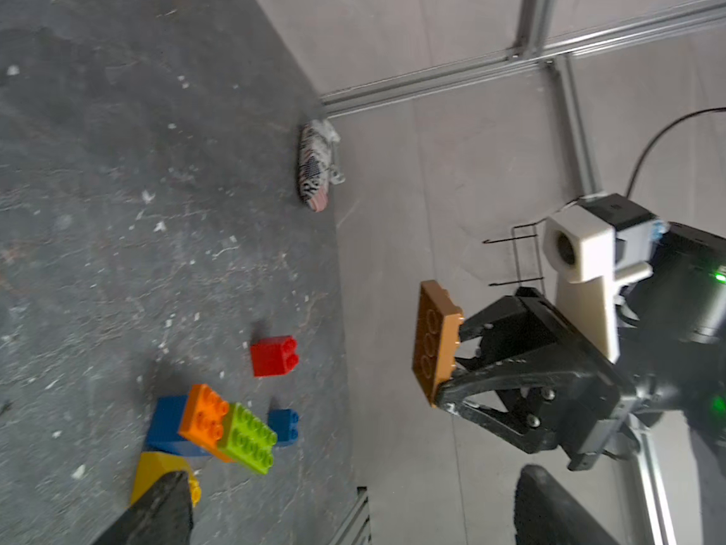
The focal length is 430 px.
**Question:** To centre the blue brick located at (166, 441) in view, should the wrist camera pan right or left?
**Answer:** left

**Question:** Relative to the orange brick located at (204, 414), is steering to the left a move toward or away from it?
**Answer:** toward

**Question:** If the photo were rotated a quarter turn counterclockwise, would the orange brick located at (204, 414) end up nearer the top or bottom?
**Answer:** bottom

